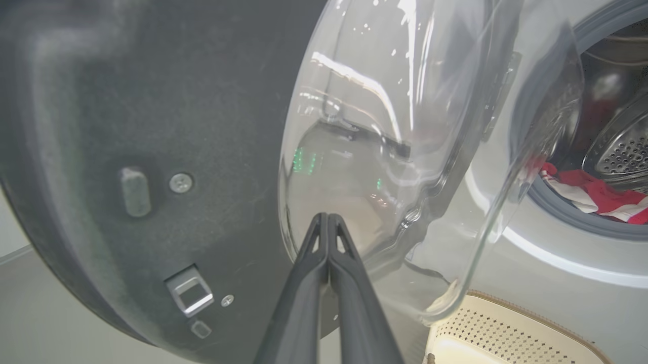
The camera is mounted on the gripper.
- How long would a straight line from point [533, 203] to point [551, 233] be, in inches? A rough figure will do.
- 2 inches
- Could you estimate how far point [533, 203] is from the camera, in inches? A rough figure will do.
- I'd estimate 15 inches.
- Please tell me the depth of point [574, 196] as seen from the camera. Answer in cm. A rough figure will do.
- Its depth is about 35 centimeters.
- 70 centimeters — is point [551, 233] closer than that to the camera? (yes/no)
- yes
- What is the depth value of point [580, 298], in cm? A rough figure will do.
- Depth: 37 centimeters.
